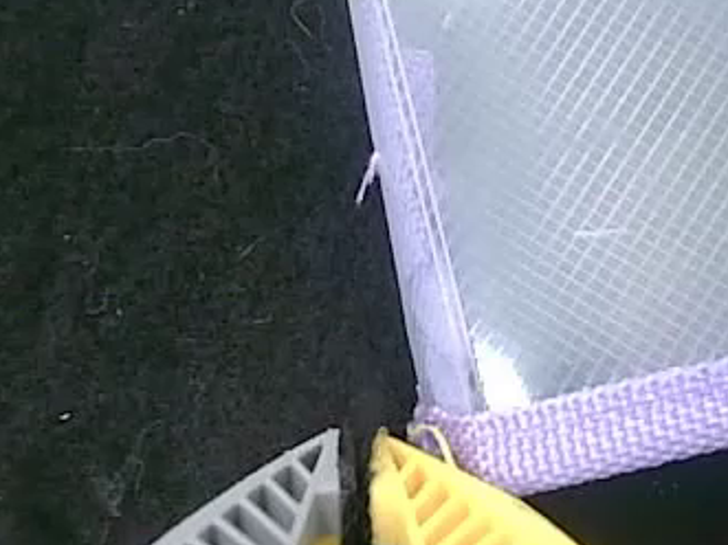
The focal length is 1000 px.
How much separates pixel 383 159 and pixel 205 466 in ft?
0.16

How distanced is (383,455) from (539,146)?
49 mm

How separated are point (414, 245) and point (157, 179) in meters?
0.04

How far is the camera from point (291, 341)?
14.2cm

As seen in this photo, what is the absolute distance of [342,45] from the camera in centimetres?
14.7

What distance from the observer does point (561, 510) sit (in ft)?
0.44

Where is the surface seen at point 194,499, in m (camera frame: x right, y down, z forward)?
(-0.023, 0.031, 0.140)

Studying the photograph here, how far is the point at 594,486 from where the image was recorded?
0.14 meters

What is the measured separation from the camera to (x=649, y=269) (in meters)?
0.13

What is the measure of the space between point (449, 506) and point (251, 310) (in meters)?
0.05

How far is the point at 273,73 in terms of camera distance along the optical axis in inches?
5.77

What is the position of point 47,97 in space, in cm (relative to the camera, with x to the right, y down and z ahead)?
(-4.5, -2.5, 14.8)

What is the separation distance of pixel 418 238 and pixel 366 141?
17 millimetres

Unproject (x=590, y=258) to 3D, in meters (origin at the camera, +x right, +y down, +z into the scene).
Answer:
(0.031, -0.002, 0.135)

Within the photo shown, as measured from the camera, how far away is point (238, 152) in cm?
14.5

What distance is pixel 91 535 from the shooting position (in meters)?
0.14

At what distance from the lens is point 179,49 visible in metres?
0.15
